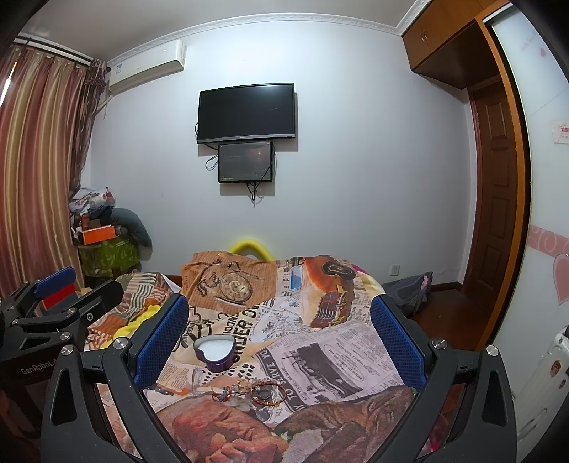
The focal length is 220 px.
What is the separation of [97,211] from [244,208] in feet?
3.91

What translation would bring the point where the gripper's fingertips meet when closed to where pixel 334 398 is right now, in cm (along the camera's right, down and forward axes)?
(9.0, 22.2, 14.0)

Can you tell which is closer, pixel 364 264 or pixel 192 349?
pixel 192 349

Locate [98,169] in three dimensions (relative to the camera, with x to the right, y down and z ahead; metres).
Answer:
(-1.800, -0.664, 1.587)

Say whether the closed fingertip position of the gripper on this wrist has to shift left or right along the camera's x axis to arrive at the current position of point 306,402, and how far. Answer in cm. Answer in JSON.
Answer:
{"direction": "right", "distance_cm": 4.5}

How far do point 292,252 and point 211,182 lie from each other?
32.03 inches

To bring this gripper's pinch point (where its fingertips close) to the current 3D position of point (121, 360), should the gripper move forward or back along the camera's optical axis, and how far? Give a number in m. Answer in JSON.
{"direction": "back", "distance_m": 0.074}

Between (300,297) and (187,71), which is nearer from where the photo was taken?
(300,297)

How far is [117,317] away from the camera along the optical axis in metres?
0.73

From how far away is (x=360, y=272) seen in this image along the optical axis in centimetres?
85.8

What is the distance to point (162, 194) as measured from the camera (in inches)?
63.57

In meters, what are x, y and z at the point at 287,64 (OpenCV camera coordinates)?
(0.077, -1.335, 1.334)

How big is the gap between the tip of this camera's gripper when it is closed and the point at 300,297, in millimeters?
587

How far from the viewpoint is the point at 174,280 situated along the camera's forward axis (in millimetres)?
1095

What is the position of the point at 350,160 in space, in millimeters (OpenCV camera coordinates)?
(538, -548, 1488)

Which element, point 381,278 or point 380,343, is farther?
point 381,278

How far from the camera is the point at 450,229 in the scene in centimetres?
154.1

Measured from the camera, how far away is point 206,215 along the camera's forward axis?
5.367 feet

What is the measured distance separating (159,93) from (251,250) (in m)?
1.61

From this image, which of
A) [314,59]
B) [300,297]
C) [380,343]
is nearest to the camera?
[380,343]

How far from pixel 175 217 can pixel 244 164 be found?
0.71m

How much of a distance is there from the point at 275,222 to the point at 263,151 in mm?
521

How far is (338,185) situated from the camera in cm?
153.5

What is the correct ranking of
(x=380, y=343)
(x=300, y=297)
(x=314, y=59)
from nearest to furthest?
1. (x=380, y=343)
2. (x=300, y=297)
3. (x=314, y=59)

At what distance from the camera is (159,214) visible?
5.415ft

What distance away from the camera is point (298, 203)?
5.186ft

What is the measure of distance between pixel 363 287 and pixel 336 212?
90.7 centimetres
